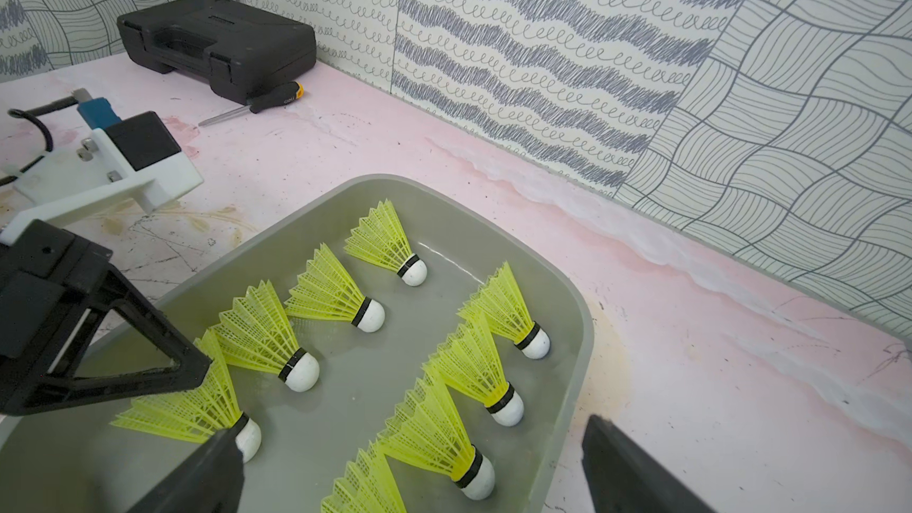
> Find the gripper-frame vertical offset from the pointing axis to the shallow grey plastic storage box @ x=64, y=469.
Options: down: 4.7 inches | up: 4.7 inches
down: 4.7 inches
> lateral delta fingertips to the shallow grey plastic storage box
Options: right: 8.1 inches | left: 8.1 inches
left: 8.1 inches
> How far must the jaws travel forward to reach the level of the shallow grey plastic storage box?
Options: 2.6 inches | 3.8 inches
2.6 inches
